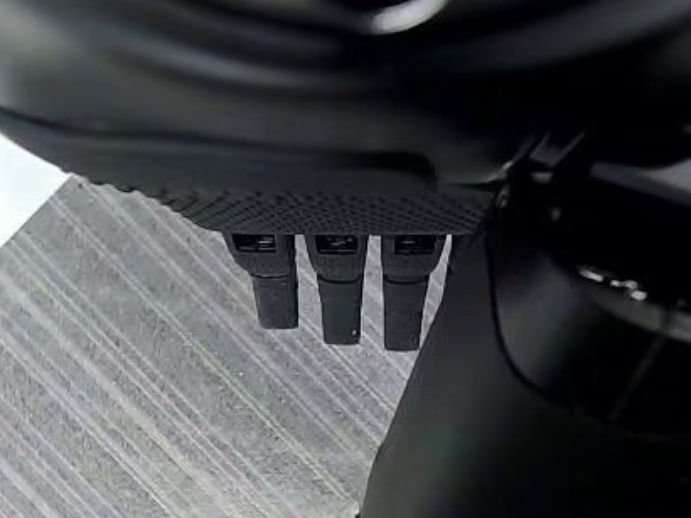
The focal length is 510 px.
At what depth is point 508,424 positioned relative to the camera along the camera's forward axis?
6.8 cm

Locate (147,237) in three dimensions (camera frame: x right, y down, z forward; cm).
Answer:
(-23.1, -2.3, 62.4)

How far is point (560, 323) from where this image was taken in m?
0.059

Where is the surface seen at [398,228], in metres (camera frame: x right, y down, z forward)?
(0.008, -0.005, 0.081)

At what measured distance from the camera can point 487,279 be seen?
67 mm

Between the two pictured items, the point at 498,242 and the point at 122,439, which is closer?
the point at 498,242

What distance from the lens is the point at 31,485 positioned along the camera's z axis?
600mm

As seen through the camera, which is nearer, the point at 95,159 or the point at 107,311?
the point at 95,159

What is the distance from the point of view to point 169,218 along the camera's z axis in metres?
0.622

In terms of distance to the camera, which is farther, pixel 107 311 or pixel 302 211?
pixel 107 311

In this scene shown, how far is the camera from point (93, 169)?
0.069m

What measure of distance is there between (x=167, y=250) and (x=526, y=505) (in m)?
0.600

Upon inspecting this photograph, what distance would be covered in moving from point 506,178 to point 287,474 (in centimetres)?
55.7

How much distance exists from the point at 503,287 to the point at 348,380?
20.35 inches

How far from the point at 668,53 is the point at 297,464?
567 millimetres

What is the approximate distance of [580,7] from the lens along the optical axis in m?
0.053

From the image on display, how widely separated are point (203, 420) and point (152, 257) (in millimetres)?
200

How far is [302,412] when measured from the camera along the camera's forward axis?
0.565 metres

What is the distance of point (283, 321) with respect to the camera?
15.4 centimetres

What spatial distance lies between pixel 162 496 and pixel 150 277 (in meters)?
0.254

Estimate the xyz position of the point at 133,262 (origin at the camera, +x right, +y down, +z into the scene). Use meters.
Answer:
(-0.247, 0.006, 0.622)
